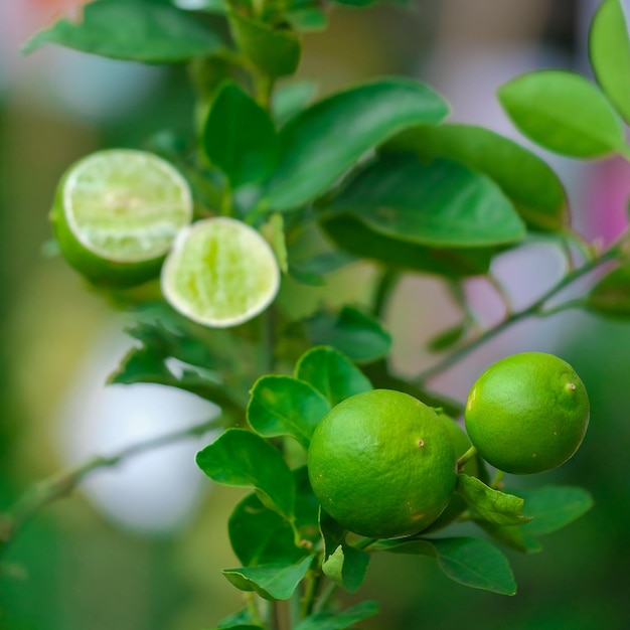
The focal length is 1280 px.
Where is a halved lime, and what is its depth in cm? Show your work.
Position in the image: (120, 214)
Endpoints: (73, 267), (166, 162)
Size in the image = sqrt((166 - 73)^2 + (267 - 162)^2) = 140 px
Real size ≈ 4.5 cm
Distance = focal length * real size / size in the image = 1280 * 4.5 / 140 = 41.1 cm
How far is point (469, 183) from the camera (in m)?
0.423
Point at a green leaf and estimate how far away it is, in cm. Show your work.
Position in the image: (429, 204)
Endpoints: (342, 190), (523, 224)
Size in the image = sqrt((523 - 342)^2 + (224 - 190)^2) = 184 px
Real size ≈ 6.1 cm
Distance = focal length * real size / size in the image = 1280 * 6.1 / 184 = 42.4 cm
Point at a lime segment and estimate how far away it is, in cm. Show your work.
Position in the image: (220, 273)
Endpoints: (162, 276), (279, 270)
Size in the image = sqrt((279 - 162)^2 + (276 - 270)^2) = 117 px
Real size ≈ 3.7 cm
Distance = focal length * real size / size in the image = 1280 * 3.7 / 117 = 40.5 cm
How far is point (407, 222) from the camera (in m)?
0.425
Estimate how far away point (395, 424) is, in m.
0.319
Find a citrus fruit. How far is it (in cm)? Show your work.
Position in the image: (382, 464)
Endpoints: (330, 411), (435, 518)
Size in the image = sqrt((435 - 330)^2 + (518 - 411)^2) = 150 px
Real size ≈ 3.8 cm
Distance = focal length * real size / size in the image = 1280 * 3.8 / 150 = 32.4 cm
